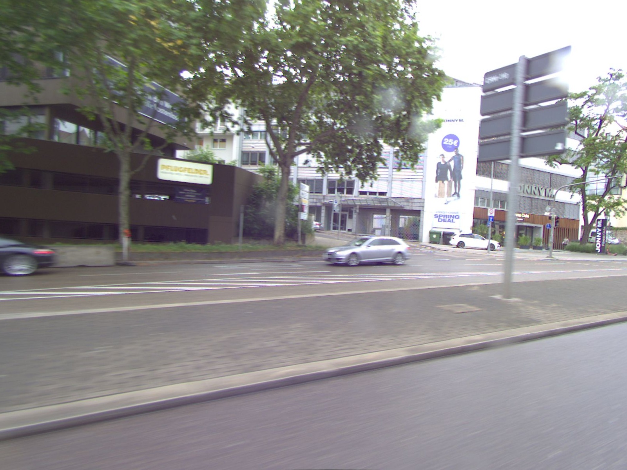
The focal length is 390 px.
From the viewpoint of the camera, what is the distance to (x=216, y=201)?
26.1 m

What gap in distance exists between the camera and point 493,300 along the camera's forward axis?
7839 mm

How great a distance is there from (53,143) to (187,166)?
706cm

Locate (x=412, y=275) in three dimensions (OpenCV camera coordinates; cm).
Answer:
(346, 135, 1332)

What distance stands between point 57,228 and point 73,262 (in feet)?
67.0

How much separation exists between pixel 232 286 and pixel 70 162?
18.2 metres

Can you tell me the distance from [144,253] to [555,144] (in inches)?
654

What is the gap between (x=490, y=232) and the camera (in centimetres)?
3942

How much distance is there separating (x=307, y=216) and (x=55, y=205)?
1662 cm

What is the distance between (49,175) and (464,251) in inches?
1129

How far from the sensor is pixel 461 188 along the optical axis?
41.9m

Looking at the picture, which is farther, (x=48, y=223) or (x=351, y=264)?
(x=48, y=223)

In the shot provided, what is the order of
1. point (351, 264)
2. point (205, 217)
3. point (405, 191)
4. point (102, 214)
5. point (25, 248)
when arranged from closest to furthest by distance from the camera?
point (25, 248), point (351, 264), point (102, 214), point (205, 217), point (405, 191)

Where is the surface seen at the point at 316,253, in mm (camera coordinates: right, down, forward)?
(193, 1036, 22343)

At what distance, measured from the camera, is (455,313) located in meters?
6.54

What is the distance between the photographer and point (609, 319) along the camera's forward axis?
23.1 ft

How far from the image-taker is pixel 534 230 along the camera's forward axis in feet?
145

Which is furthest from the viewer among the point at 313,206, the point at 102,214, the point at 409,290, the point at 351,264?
the point at 313,206

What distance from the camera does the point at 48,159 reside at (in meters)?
22.3

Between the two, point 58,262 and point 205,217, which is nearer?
point 58,262

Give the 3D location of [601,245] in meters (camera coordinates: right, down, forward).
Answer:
(30.51, 1.06, 39.28)

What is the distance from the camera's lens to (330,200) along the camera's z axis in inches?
1823

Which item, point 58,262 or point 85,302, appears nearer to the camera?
point 85,302
